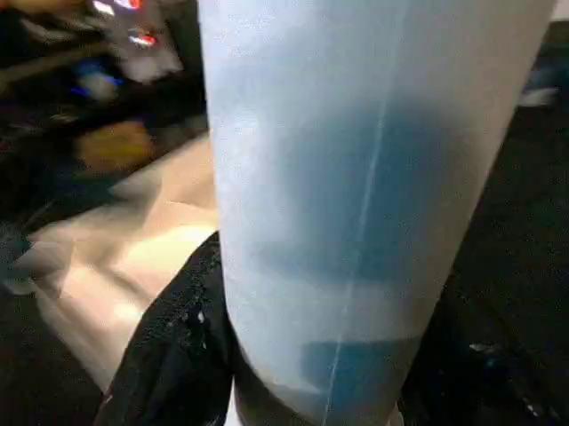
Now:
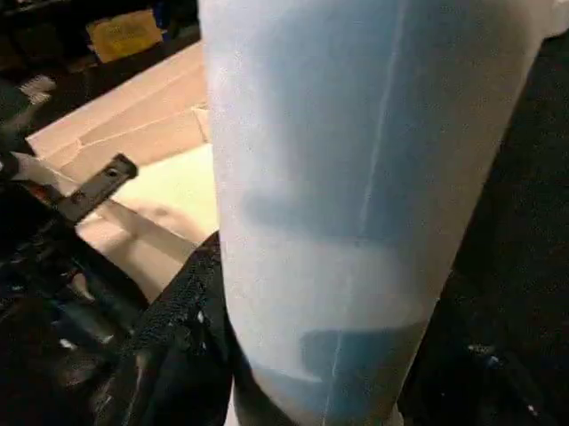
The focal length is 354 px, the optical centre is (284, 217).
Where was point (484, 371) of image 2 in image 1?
on the gripper
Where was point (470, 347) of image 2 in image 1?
on the gripper
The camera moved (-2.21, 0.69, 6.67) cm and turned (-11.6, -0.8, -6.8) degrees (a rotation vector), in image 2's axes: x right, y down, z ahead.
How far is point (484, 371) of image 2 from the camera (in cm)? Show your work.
Same point in image 1: it moves with the camera, so can't triangulate
Estimated depth ≈ 6.0 cm
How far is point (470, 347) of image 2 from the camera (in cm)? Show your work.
Same point in image 1: it moves with the camera, so can't triangulate
Estimated depth ≈ 6.3 cm
